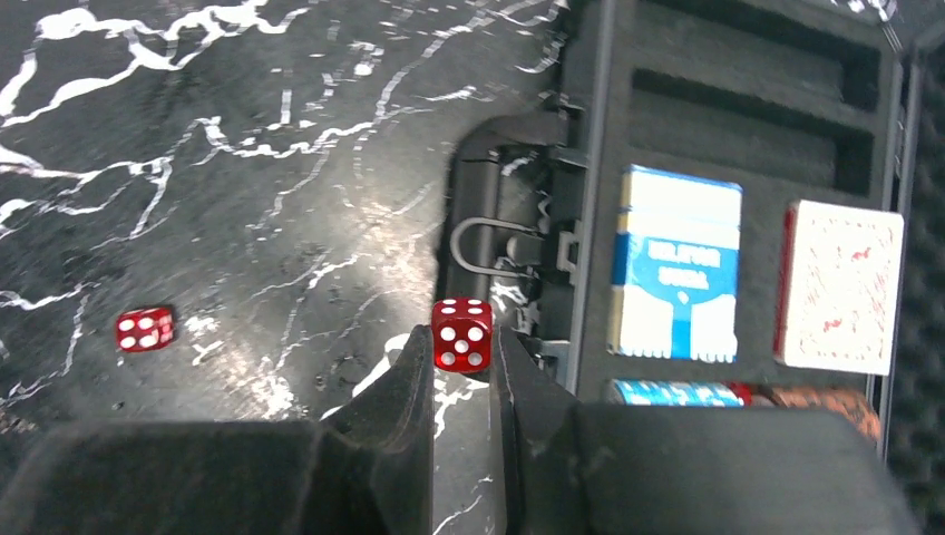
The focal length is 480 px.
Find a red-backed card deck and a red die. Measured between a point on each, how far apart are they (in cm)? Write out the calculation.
Red-backed card deck: at (835, 326), depth ≈ 26.6 cm
Red die: at (460, 323), depth ≈ 13.2 cm
Difference in the image plane ≈ 20.6 cm
Depth difference = 26.6 - 13.2 = 13.4 cm
Total distance = sqrt(difference in the image plane^2 + depth difference^2) = sqrt(20.6^2 + 13.4^2) = 24.6 cm
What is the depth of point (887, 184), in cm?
29.3
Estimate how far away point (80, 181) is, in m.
0.218
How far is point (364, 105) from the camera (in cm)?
25.4
